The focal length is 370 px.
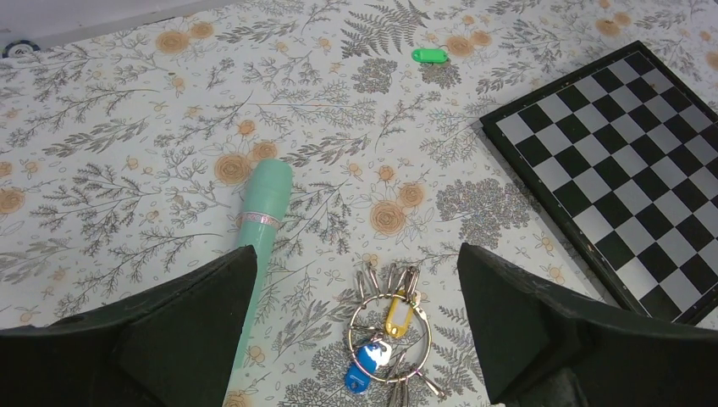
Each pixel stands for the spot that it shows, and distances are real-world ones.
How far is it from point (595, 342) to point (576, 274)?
0.405 meters

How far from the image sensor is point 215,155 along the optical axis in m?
0.410

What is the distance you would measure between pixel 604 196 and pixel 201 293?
1.536 feet

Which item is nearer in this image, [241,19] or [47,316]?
[47,316]

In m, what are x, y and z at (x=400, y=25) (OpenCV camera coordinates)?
(0.058, -0.262, 0.520)

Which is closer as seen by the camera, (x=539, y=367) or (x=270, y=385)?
(x=539, y=367)

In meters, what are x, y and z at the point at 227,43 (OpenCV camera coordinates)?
(-0.174, -0.213, 0.472)

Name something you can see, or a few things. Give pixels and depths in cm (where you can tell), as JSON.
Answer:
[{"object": "keyring", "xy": [390, 339]}, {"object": "chessboard", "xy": [626, 169], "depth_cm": 44.6}, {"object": "green-headed key", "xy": [429, 56], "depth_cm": 49.7}, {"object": "teal stick", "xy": [262, 221], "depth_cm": 35.1}]

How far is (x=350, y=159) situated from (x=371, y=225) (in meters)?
0.084

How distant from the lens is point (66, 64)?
433mm

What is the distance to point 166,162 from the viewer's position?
1.314 ft

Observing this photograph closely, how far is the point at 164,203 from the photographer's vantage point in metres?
0.383

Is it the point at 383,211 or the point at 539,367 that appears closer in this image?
the point at 539,367

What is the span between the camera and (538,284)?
0.321 feet

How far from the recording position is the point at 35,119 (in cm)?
40.2

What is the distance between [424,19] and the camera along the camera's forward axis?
531 millimetres

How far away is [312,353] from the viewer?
13.65 inches
